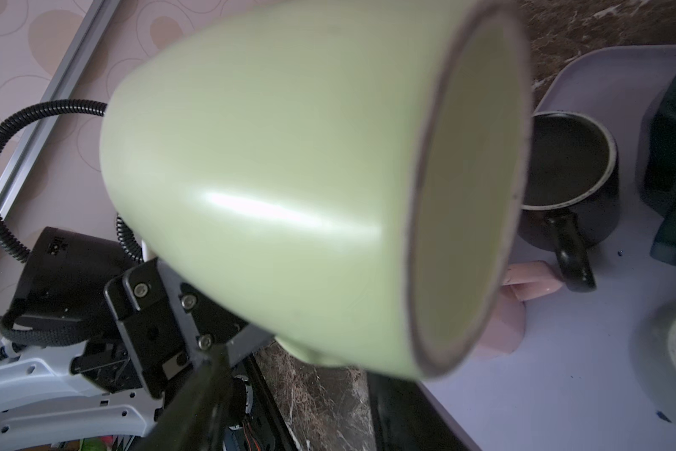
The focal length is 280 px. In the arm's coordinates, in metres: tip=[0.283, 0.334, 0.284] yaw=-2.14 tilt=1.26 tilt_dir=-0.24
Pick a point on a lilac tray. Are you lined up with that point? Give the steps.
Lilac tray: at (555, 397)
Spot straight below the gripper: (515, 395)
Gap right in the image ~ 0.028 m
Gap up in the image ~ -0.002 m
Image right, in the arm's axes = (cos(yaw), sin(yaw)) = (cos(-2.14), sin(-2.14)) = (-0.539, -0.842)
Image up, in the arm's axes = (-sin(yaw), cos(yaw)) = (0.842, -0.539)
Move = gap right * image right + gap up * image up = 0.028 * (-0.539, -0.842) + (-0.002) * (0.842, -0.539) = (-0.017, -0.022) m
Target = tip + move = (0.283, 0.334) + (-0.017, -0.022) = (0.266, 0.312) m
Length of the move = sqrt((-0.017)**2 + (-0.022)**2) = 0.028 m
Lined up (within 0.02 m)? 0.028 >= 0.02, so no
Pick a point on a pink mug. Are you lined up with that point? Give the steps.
Pink mug: at (530, 278)
Spot straight below the gripper: (515, 395)
Gap right in the image ~ 0.053 m
Gap up in the image ~ 0.064 m
Image right, in the arm's axes = (cos(yaw), sin(yaw)) = (cos(-2.14), sin(-2.14)) = (-0.539, -0.842)
Image up, in the arm's axes = (-sin(yaw), cos(yaw)) = (0.842, -0.539)
Move = gap right * image right + gap up * image up = 0.053 * (-0.539, -0.842) + 0.064 * (0.842, -0.539) = (0.025, -0.079) m
Target = tip + move = (0.283, 0.334) + (0.025, -0.079) = (0.308, 0.255) m
Length of the move = sqrt(0.025**2 + (-0.079)**2) = 0.083 m
Lined up (within 0.02 m)? 0.083 >= 0.02, so no
